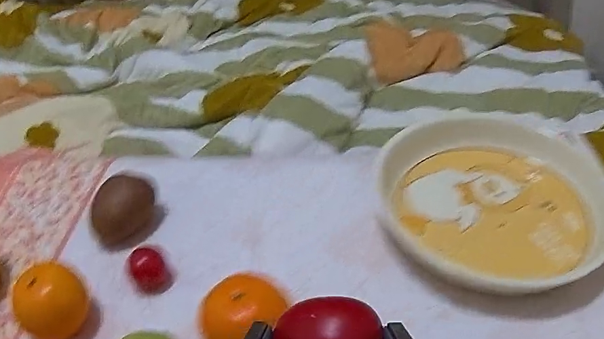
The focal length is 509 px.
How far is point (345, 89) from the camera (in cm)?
84.7
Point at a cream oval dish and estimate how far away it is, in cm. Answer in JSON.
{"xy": [501, 205], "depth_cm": 39.7}
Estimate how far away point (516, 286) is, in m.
0.303
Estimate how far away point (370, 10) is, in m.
1.124
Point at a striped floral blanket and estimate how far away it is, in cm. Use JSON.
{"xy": [250, 69], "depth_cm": 96.8}
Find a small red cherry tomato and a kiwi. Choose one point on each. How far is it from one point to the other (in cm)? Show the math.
Small red cherry tomato: at (146, 268), depth ≈ 34.1 cm
Kiwi: at (122, 208), depth ≈ 37.4 cm
Difference in the image plane ≈ 5.3 cm
Depth difference = 37.4 − 34.1 = 3.3 cm
Distance = √(difference in the image plane² + depth difference²) = √(5.3² + 3.3²) = 6.2 cm
